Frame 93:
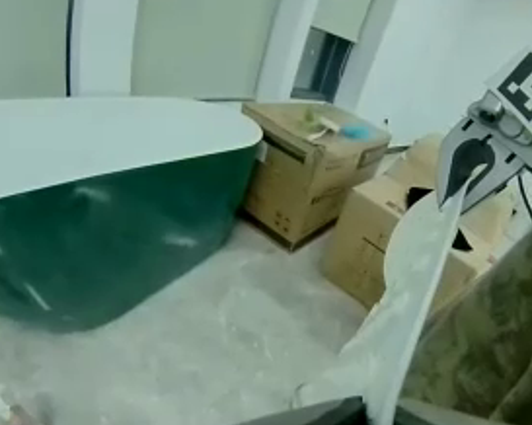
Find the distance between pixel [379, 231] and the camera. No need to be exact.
about 110 cm
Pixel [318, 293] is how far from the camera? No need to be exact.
about 130 cm
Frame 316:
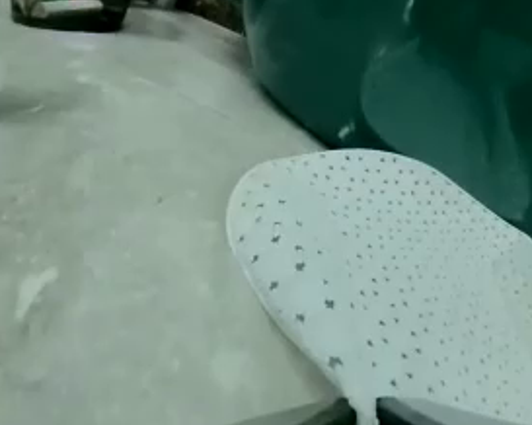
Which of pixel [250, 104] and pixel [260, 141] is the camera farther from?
pixel [250, 104]
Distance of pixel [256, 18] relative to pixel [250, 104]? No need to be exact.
about 11 cm
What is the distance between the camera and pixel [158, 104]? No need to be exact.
about 30 cm
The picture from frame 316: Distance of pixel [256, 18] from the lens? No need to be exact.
about 36 cm
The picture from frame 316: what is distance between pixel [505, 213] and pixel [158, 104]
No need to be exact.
about 43 cm
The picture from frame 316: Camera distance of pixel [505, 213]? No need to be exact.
about 31 cm
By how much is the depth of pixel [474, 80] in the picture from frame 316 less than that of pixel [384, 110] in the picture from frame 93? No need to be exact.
267 cm
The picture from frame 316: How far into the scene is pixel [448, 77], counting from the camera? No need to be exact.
about 24 cm
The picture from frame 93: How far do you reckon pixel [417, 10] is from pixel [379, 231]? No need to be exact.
about 252 cm
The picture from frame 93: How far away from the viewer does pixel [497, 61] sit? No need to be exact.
about 268 cm
